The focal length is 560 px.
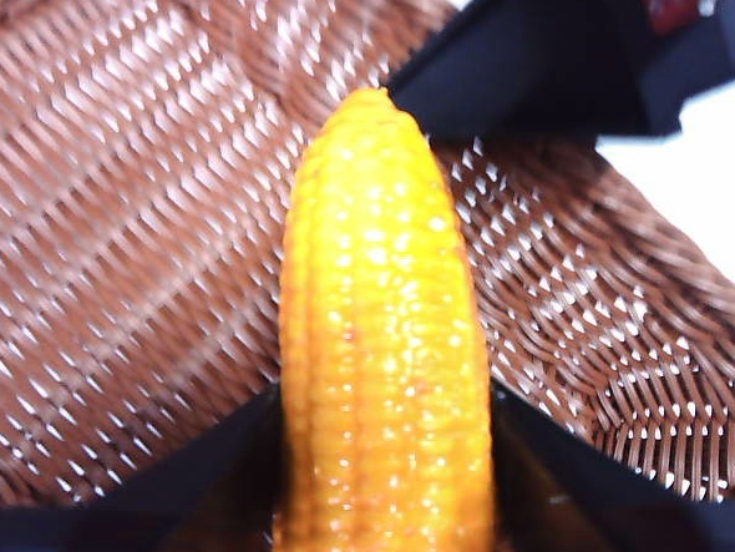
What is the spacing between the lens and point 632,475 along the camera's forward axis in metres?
0.085

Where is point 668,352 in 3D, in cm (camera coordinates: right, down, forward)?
(10.8, 2.7, 20.1)

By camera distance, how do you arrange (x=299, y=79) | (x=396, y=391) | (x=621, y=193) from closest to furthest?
(x=396, y=391) < (x=621, y=193) < (x=299, y=79)

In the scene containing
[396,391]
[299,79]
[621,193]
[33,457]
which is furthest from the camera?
[299,79]

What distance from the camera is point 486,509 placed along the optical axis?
105 millimetres

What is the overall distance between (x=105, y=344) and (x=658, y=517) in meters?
0.158

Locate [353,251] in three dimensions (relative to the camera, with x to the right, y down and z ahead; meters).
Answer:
(-0.003, -0.005, 0.111)

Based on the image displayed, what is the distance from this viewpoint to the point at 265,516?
0.377 ft

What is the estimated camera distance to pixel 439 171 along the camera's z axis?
132mm

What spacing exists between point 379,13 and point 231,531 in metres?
0.174

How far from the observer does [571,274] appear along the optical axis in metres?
0.207

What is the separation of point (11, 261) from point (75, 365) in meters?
0.037

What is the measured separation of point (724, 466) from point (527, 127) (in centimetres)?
13.0

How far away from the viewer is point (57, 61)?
0.180m

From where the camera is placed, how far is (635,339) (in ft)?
0.671

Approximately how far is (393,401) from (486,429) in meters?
0.021

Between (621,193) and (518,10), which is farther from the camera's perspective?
(621,193)

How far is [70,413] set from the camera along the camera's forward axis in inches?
6.68

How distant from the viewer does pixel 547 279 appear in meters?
0.210

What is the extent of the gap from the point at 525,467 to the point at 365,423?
0.030 metres

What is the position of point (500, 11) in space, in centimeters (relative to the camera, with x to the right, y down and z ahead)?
(3.3, -6.5, 14.0)

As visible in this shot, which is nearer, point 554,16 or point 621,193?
point 554,16

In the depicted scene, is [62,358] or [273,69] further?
[273,69]
